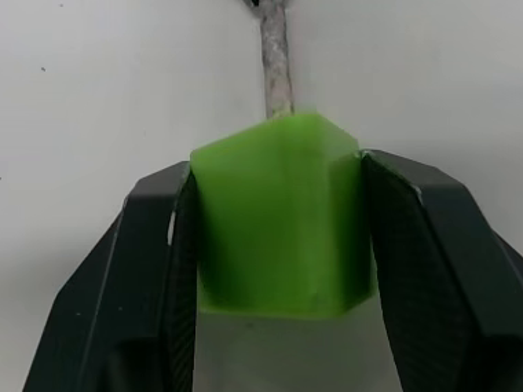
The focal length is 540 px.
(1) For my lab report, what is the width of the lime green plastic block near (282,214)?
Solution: 3 cm.
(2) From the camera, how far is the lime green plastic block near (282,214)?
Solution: 8 cm.
